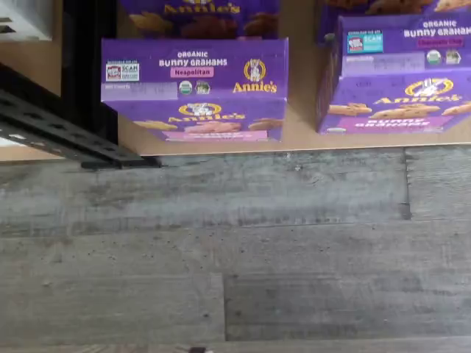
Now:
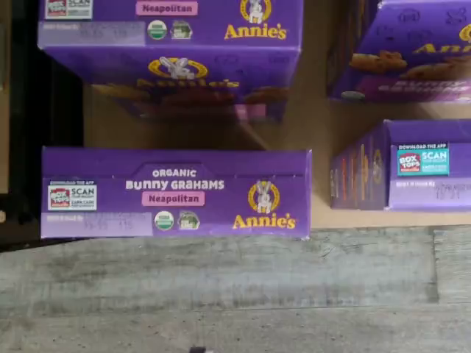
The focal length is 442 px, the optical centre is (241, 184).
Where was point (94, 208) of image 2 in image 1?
[137, 80]
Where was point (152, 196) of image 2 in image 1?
[178, 71]
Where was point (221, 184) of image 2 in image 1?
[225, 62]
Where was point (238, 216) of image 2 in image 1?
[237, 84]
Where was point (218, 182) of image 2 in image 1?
[223, 60]
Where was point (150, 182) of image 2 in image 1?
[176, 61]
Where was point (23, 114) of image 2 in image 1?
[73, 50]
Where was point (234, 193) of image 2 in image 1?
[234, 68]
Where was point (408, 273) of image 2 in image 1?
[385, 196]
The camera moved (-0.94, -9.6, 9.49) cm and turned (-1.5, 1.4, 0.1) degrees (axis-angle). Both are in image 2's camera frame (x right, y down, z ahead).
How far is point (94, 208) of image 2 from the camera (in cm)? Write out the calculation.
In image 1: (137, 80)
Lens distortion: small
With the camera's turn undone = (137, 80) rotated by (1.5, -1.4, -0.1) degrees = (125, 67)
Parallax in y = 67 - 208 = -141 px
Pixels from centre = 67 - 184 = -117 px
Depth = (focal length * move down - pixels from centre * move ahead) / parallax = (442 * (-9.6) - (-117) * 9.49) / (-141) = (-4243.2 - (-1110.33)) / (-141) = -3132.87 / (-141) = 22.2 cm
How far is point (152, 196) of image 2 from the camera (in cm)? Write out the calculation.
In image 1: (178, 71)
Lens distortion: small
With the camera's turn undone = (178, 71) rotated by (1.5, -1.4, -0.1) degrees = (166, 58)
Parallax in y = 58 - 196 = -138 px
Pixels from centre = 58 - 184 = -126 px
Depth = (focal length * move down - pixels from centre * move ahead) / parallax = (442 * (-9.6) - (-126) * 9.49) / (-138) = (-4243.2 - (-1195.74)) / (-138) = -3047.46 / (-138) = 22.1 cm
